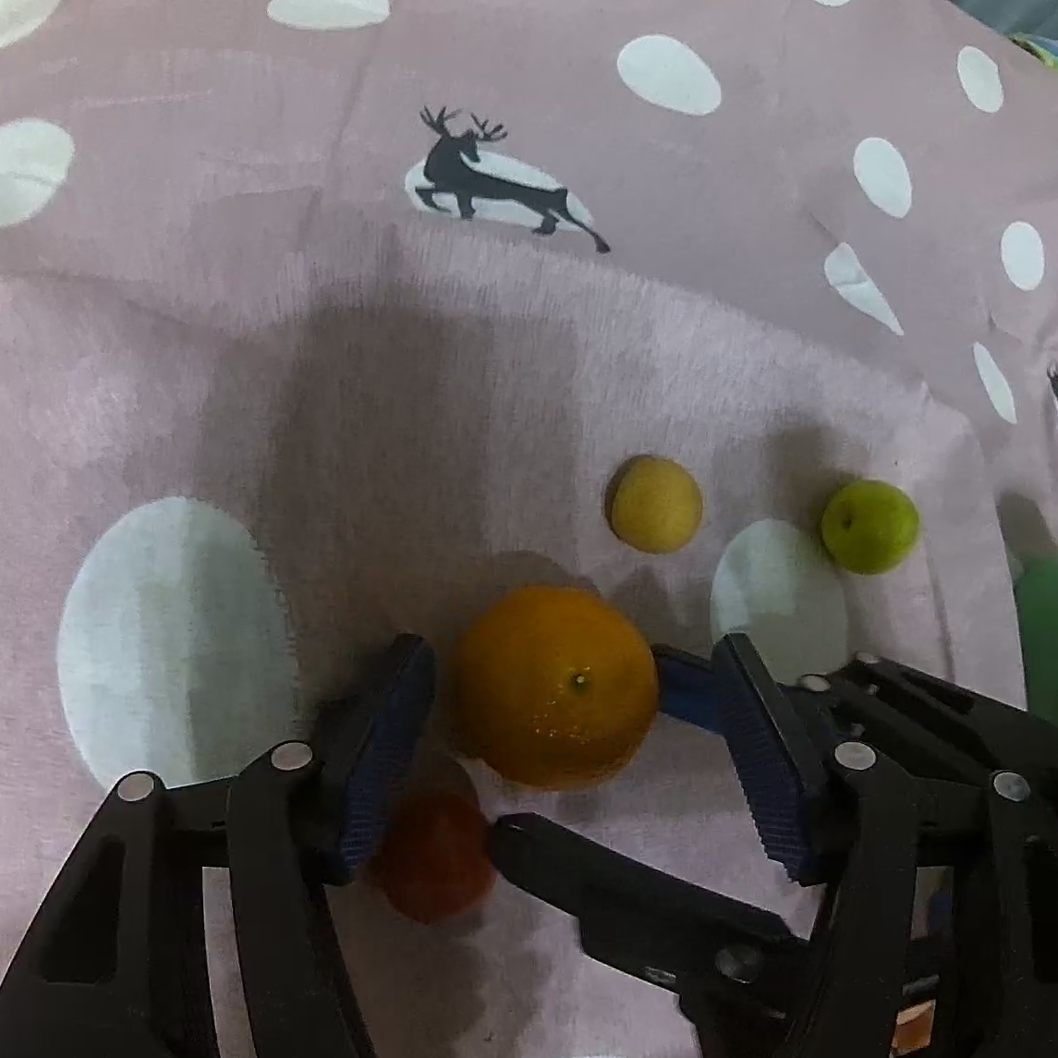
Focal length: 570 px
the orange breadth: 44 mm
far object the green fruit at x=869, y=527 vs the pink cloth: the green fruit
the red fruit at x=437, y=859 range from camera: 97 mm
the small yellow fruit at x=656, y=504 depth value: 154 mm
